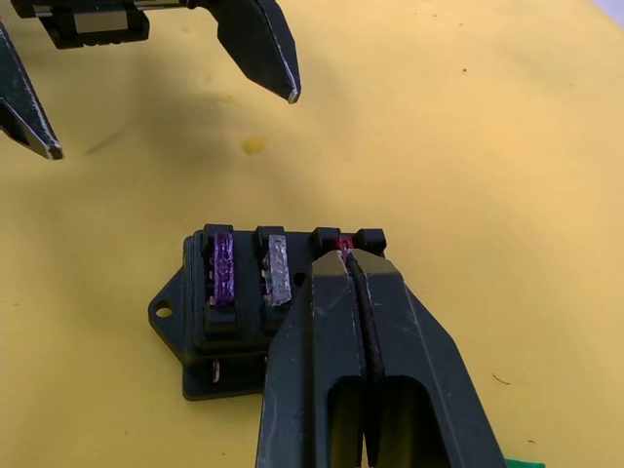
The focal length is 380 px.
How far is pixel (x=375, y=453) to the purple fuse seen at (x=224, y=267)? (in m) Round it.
Close to 0.06 m.
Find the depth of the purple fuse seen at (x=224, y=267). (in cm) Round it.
Maybe 11 cm.
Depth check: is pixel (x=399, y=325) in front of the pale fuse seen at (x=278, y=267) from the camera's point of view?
Yes
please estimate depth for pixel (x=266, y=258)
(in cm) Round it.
Roughly 11 cm from the viewpoint.
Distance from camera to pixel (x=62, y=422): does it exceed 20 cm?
No
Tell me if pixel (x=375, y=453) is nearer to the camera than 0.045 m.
No
